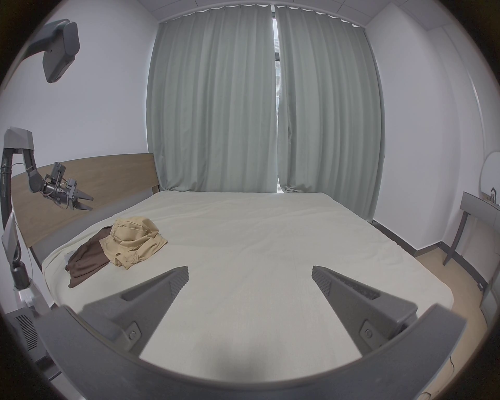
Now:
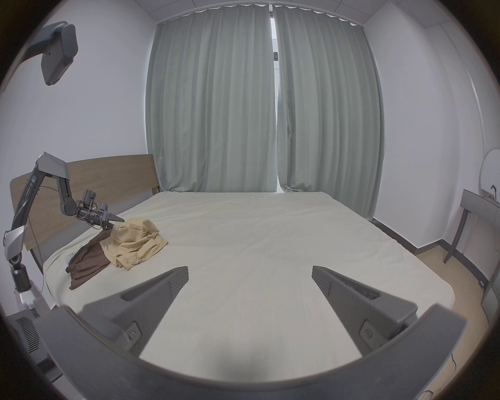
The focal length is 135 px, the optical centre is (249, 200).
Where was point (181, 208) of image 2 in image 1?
[181, 208]
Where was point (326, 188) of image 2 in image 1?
[326, 189]
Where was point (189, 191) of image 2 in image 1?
[189, 191]
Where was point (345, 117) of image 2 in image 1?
[346, 118]
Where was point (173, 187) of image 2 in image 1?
[173, 186]
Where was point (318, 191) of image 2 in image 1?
[318, 192]
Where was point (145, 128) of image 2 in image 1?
[146, 127]
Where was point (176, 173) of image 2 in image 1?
[176, 173]
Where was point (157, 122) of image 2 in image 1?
[158, 121]
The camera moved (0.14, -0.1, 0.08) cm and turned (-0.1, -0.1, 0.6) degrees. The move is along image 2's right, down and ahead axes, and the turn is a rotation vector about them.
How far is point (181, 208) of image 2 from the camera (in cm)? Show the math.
Match in image 1: (181, 208)
Lens distortion: too large to triangulate
Estimated depth: about 98.4 cm
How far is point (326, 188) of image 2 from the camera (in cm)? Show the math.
Match in image 1: (326, 189)
Lens distortion: too large to triangulate
Estimated depth: about 143.2 cm
